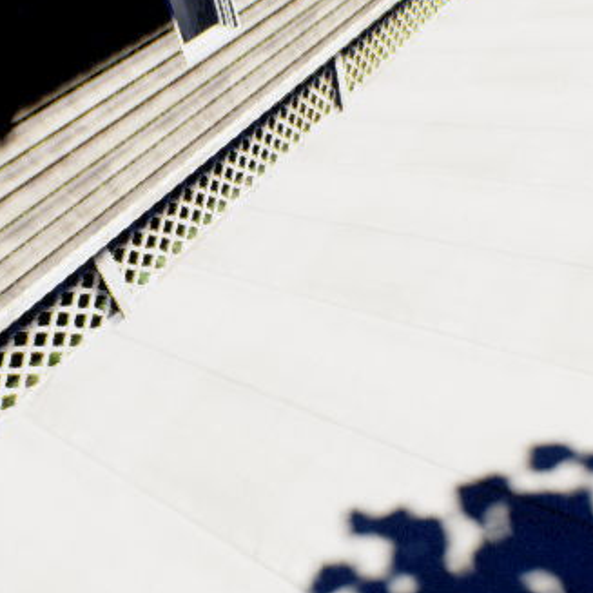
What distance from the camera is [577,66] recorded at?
28.5 feet

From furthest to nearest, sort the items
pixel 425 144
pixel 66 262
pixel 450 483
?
pixel 425 144
pixel 66 262
pixel 450 483

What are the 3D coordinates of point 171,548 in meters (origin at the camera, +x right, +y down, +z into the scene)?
(-0.94, 1.87, 4.25)

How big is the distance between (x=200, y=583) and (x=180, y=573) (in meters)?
0.17

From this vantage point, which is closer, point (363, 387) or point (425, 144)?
point (363, 387)

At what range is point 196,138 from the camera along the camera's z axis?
6.70 metres

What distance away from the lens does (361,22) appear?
894 cm

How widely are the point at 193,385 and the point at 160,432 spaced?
0.56 meters

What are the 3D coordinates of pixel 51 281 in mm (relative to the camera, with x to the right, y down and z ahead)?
(-2359, -139, 5376)

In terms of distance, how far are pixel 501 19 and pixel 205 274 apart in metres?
7.75

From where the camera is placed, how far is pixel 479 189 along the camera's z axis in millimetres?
6891

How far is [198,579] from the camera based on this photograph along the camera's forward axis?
4.04m

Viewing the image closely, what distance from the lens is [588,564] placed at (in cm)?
369

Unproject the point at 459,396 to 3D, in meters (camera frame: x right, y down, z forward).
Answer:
(1.29, 0.80, 4.79)

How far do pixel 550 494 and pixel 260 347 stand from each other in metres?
2.74

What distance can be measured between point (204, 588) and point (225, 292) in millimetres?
3186

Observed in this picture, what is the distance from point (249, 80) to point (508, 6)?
6.52m

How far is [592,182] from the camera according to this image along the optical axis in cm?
655

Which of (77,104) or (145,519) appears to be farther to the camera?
(77,104)

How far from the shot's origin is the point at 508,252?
5.97 m

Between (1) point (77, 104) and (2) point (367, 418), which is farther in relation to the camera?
(1) point (77, 104)

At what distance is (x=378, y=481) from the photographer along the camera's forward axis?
436cm

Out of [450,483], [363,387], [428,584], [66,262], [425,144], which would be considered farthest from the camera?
[425,144]
